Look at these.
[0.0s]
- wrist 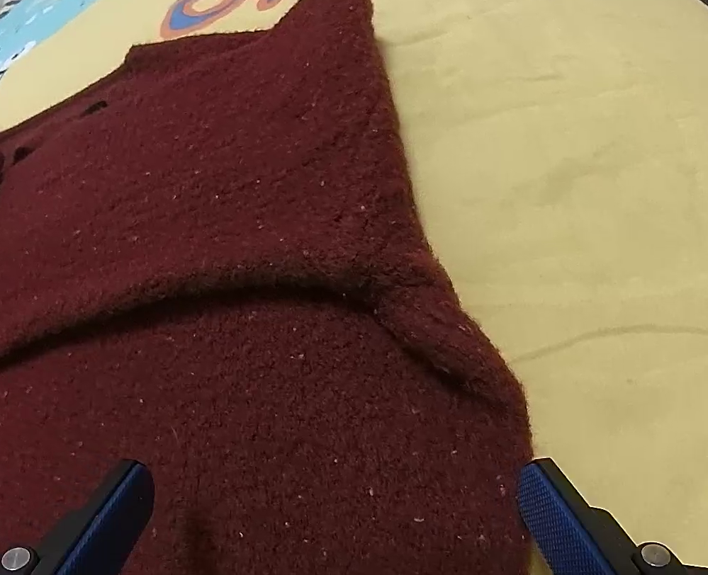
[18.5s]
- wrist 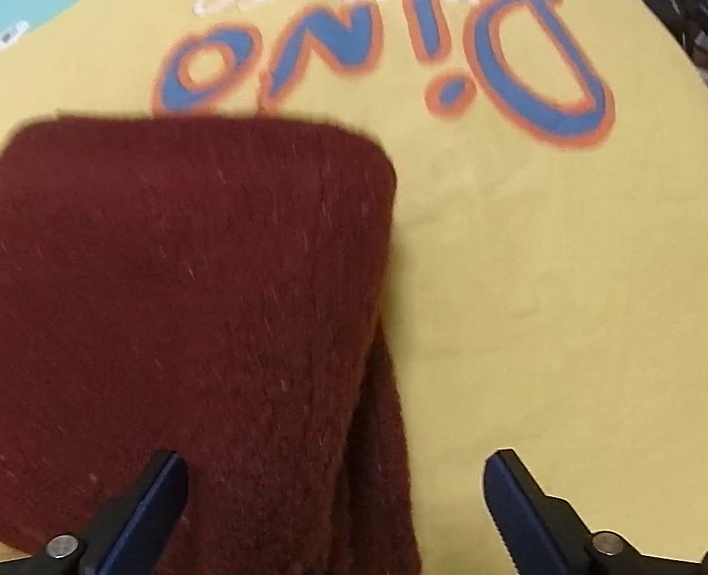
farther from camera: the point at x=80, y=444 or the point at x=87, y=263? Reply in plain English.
It would be the point at x=87, y=263.
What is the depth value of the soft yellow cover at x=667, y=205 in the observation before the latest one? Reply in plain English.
Approximately 154 millimeters.
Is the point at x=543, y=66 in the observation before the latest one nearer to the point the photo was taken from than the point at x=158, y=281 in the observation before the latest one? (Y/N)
N.
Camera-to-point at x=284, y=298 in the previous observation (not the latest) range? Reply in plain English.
The point at x=284, y=298 in the previous observation (not the latest) sits about 151 millimeters away.
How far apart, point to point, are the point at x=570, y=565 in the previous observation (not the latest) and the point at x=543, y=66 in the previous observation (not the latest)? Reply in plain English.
229 millimeters
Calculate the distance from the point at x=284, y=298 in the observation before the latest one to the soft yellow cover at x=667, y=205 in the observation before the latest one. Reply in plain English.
I'd say 166 millimeters.
